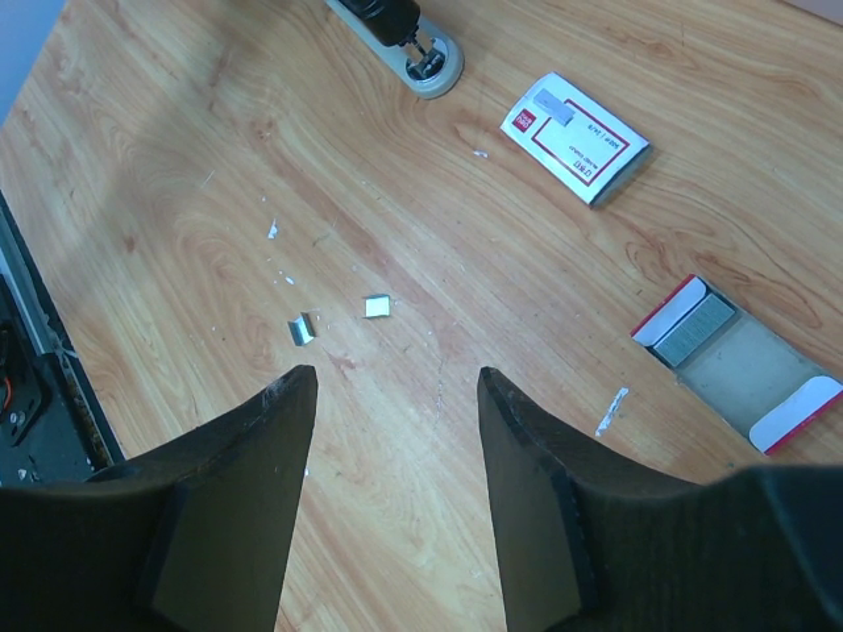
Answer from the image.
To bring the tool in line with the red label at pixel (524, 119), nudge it right.
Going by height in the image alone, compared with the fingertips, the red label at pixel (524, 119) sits higher.
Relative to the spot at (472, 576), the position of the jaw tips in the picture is higher.
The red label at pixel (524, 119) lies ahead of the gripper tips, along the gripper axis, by 16.8 cm.
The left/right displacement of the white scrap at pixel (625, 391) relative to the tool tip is 10.2 cm right.
